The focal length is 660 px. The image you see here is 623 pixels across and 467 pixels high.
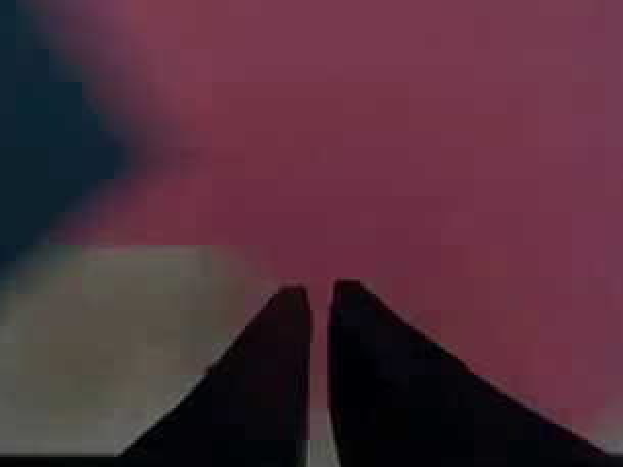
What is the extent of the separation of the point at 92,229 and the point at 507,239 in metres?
0.078

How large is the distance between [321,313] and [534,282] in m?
0.041

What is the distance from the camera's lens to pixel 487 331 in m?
0.130

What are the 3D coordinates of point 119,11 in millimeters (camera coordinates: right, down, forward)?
(-36, -42, 118)

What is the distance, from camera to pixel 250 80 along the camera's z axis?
122mm

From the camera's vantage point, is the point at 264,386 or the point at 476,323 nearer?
the point at 264,386

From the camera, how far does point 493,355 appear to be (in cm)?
13.0

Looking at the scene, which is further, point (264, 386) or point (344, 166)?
point (344, 166)

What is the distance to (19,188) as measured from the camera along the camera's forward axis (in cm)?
11.9

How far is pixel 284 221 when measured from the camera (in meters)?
0.125

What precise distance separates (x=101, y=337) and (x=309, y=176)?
4.9 cm

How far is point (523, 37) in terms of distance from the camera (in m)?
0.126

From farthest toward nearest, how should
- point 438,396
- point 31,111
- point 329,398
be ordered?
point 31,111, point 329,398, point 438,396

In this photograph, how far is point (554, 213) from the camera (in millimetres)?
129

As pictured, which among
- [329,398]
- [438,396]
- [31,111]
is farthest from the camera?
[31,111]

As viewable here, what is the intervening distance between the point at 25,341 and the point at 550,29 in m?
0.114

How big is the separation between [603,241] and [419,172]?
0.037 meters

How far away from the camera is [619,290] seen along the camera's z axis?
131 mm

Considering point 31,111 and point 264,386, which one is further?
point 31,111

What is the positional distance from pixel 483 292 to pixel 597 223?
0.082 ft

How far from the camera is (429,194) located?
12.7 centimetres

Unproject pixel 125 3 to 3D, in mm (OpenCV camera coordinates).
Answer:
(-35, -43, 118)

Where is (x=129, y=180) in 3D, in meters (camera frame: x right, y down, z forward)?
(-0.034, -0.010, 0.121)
